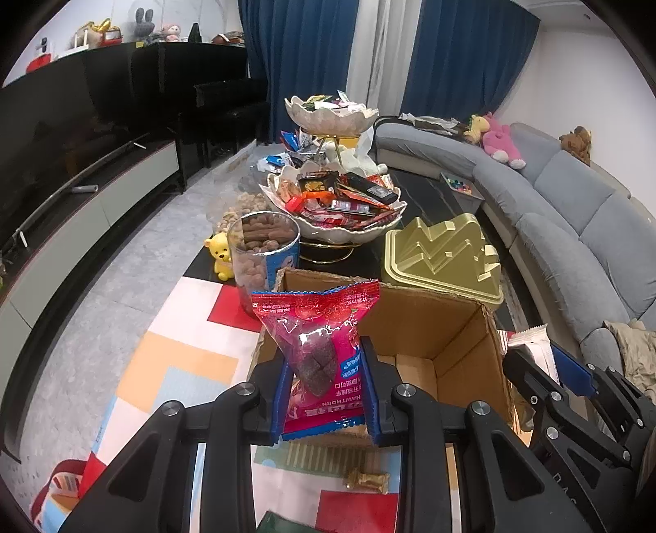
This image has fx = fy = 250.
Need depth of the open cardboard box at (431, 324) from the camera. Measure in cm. 28.5
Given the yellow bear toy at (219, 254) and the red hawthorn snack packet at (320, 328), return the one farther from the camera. yellow bear toy
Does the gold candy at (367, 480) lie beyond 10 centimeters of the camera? Yes.
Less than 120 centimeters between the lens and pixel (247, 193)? Yes.
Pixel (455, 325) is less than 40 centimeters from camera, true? Yes.
